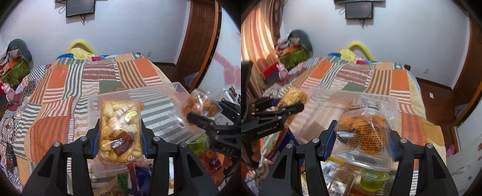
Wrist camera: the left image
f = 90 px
Prompt: Distance of the striped quilt at pixel column 60, row 90 from the lens?
Options: 15.3 in | 7.5 in | 63.3 in | 31.1 in
Response: 15.3 in

Prompt: What's the difference between how far the point at column 124, row 63 is and how far the point at column 56, row 99 is from the camera?
Options: 1.4 in | 2.5 in | 8.3 in | 4.5 in
Response: 8.3 in

Prompt: Of the point at column 139, row 37 and the point at column 127, row 61, which one is farther from the camera?
Options: the point at column 139, row 37 | the point at column 127, row 61
Response: the point at column 139, row 37

Prompt: How much distance separates the camera from the point at column 133, row 23?
Options: 42.4 in | 82.5 in | 21.8 in
Response: 42.4 in

